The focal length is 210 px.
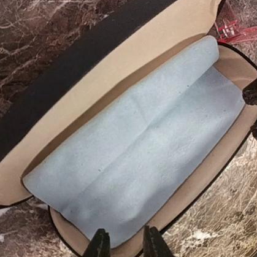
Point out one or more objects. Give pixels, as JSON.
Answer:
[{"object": "open black hard case", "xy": [54, 75]}]

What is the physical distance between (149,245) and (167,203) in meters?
0.038

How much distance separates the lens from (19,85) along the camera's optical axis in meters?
0.111

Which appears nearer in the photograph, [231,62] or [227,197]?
[231,62]

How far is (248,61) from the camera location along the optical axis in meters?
0.119

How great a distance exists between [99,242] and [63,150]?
0.045 meters

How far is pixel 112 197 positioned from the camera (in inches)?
4.39

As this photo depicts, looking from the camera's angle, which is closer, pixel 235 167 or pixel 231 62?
pixel 231 62

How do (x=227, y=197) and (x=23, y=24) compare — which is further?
(x=227, y=197)

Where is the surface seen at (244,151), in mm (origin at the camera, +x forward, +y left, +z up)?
(155, -96, -19)

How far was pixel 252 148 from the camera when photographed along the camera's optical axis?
0.518 feet

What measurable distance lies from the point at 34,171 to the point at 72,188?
23mm

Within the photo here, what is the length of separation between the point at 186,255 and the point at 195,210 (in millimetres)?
43

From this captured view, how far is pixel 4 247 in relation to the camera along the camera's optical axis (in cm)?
11.2

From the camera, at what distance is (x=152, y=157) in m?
0.117

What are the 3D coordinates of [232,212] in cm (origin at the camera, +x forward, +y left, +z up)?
(15.7, -9.0, -7.2)

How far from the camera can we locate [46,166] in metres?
0.093

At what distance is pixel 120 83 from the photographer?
9.6 centimetres
